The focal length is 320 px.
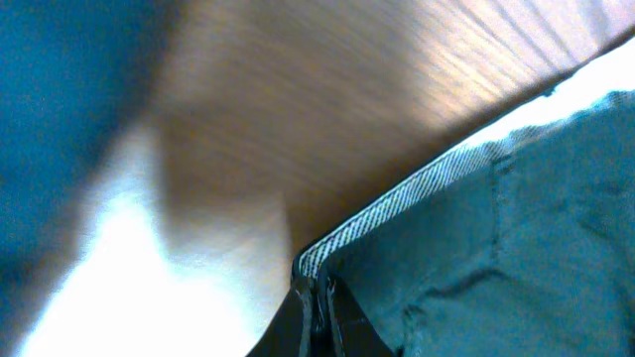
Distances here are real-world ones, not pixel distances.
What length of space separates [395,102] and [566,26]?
4.34 inches

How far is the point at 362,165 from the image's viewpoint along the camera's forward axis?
0.442ft

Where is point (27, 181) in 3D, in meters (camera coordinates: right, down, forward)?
(-0.088, 0.001, 0.095)

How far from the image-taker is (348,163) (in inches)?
5.21

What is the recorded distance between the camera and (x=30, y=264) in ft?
0.323

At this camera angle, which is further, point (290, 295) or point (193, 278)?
point (193, 278)

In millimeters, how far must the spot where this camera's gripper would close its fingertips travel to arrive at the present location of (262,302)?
42

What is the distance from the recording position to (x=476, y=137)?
152mm

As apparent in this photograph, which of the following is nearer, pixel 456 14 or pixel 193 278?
pixel 193 278

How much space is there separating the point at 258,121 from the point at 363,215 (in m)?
0.058

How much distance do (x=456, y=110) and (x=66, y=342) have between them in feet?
0.574

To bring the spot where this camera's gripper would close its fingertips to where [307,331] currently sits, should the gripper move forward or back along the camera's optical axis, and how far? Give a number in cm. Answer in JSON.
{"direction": "back", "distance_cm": 2.8}

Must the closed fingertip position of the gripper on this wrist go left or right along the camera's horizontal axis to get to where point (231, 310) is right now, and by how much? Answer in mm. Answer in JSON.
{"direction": "left", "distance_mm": 33}

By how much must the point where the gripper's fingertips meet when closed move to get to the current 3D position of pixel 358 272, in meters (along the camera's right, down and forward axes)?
(0.018, 0.006, 0.043)

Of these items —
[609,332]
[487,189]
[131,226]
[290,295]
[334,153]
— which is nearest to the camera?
[290,295]

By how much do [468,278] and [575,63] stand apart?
0.129 m

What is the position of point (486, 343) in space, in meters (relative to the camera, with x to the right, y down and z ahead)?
(0.091, 0.090, 0.175)

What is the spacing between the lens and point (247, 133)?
11.6cm

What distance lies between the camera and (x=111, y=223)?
0.344 feet

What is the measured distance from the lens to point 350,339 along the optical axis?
0.061 m

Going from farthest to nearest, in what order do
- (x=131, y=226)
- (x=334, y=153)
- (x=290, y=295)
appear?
(x=334, y=153)
(x=131, y=226)
(x=290, y=295)

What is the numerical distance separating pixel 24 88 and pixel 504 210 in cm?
20.0

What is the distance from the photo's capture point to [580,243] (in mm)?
192

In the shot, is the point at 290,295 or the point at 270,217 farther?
the point at 270,217

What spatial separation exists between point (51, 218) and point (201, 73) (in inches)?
2.57

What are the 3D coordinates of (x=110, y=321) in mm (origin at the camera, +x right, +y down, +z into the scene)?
(-71, 49, 109)

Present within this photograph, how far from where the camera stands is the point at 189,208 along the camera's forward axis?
0.370 feet
